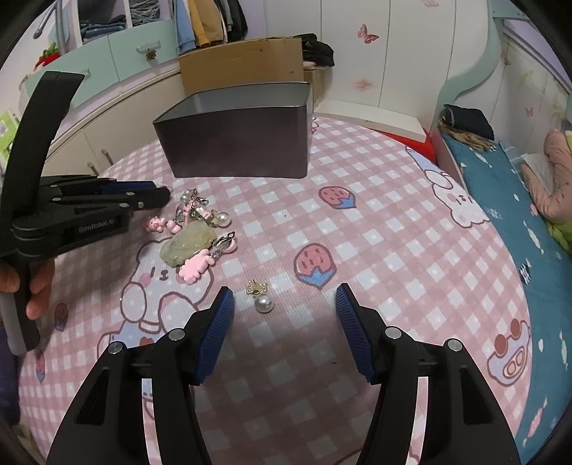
The range from the camera to the point at (386,375) is 6cm.
Measured point to point, the point at (291,312) and the open dark metal tin at (232,150) are 14cm apart.
The point at (353,244) and the open dark metal tin at (232,150) differ in depth, and the closer of them is the point at (353,244).
Looking at the point at (423,353) and the point at (291,312), the one further back is the point at (291,312).
The real-world distance between the point at (408,374) and the point at (420,400) is approximately 7cm.
